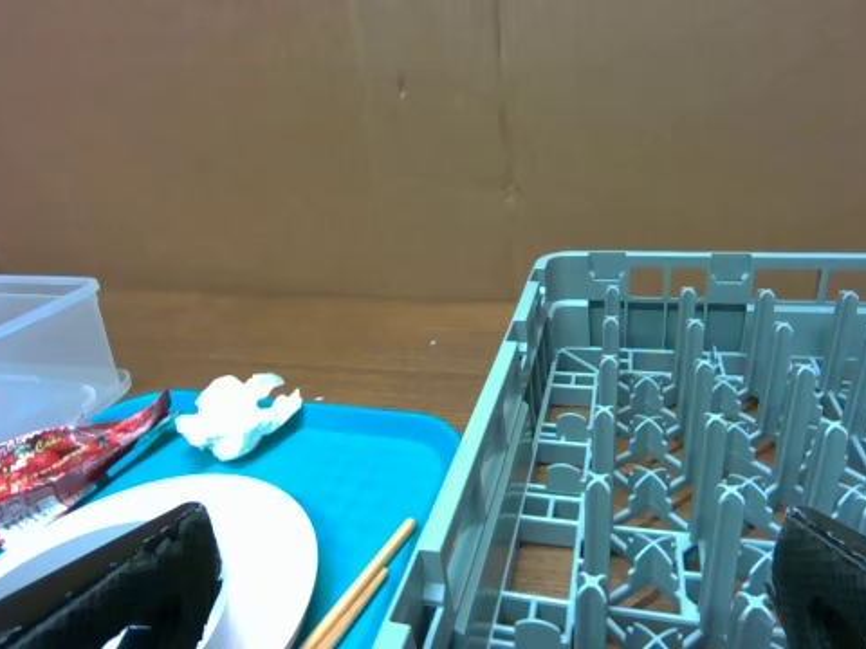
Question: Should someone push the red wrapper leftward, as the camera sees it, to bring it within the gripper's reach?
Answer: no

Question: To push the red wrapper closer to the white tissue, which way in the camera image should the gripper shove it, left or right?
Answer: right

